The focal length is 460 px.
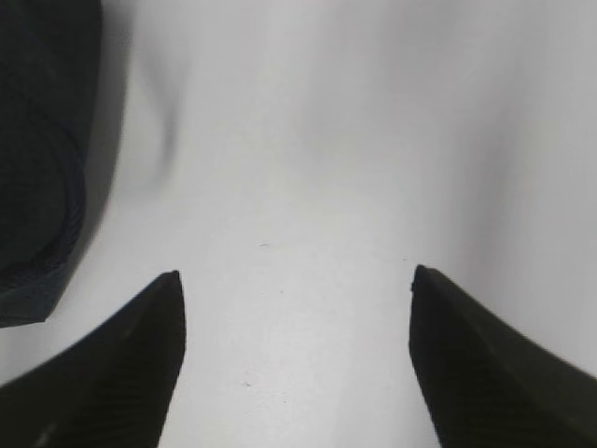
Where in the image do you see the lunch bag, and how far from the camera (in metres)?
[37, 140], 0.270 metres

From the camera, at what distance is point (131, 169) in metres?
0.333

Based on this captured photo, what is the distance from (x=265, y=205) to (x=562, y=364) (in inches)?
10.19

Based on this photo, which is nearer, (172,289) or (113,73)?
(172,289)

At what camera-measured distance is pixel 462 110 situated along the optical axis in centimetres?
30.9

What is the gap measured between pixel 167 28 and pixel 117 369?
297mm

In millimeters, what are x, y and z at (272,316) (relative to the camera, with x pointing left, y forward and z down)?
(20, 327, 78)

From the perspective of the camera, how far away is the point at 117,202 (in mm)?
335

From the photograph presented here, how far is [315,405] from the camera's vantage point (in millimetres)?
326

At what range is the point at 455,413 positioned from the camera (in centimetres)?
9.3

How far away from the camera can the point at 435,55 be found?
1.012ft

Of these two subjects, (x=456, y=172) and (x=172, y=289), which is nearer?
(x=172, y=289)

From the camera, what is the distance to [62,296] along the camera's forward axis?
1.119 ft

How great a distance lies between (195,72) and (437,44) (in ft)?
0.547

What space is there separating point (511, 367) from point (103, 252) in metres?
0.318

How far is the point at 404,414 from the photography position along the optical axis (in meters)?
0.321

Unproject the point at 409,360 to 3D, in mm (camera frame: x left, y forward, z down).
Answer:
(-75, 319, 107)

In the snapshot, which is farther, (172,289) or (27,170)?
(27,170)
